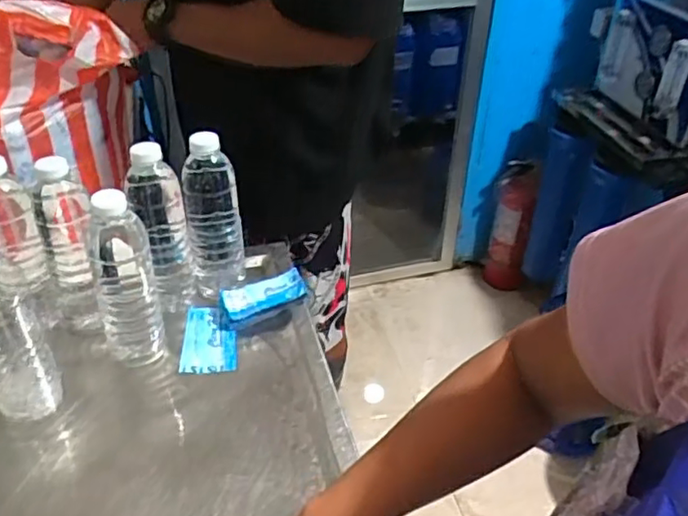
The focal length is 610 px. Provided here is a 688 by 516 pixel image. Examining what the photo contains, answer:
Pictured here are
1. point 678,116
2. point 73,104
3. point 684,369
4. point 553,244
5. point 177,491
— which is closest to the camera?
point 684,369

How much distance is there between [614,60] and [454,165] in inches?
23.14

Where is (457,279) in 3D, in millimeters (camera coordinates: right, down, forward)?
(396, 75, 2151)

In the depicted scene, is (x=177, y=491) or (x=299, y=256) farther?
(x=299, y=256)

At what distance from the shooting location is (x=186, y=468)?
0.592m

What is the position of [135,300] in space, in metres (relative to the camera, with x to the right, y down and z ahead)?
(-0.218, 0.045, 0.640)

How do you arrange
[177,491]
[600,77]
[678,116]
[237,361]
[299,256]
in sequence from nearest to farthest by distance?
[177,491] < [237,361] < [299,256] < [678,116] < [600,77]

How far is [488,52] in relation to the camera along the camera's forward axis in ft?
5.709

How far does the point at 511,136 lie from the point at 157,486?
5.388ft

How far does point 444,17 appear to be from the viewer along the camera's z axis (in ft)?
8.208

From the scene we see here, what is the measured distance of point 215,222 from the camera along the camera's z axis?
0.734 metres

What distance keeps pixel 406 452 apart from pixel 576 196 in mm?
1683

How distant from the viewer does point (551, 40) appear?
176.4cm

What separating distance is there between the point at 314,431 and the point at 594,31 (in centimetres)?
154.5

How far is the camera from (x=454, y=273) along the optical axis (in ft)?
7.106

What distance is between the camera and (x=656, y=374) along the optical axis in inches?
12.48

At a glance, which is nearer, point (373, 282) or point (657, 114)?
point (657, 114)

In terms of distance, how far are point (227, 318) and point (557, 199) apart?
1.476m

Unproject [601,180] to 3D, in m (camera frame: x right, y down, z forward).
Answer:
(0.673, -0.203, 1.604)

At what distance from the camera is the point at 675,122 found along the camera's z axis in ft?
4.608

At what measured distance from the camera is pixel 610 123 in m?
1.640

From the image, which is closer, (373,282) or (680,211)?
(680,211)

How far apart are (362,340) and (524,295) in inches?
24.33
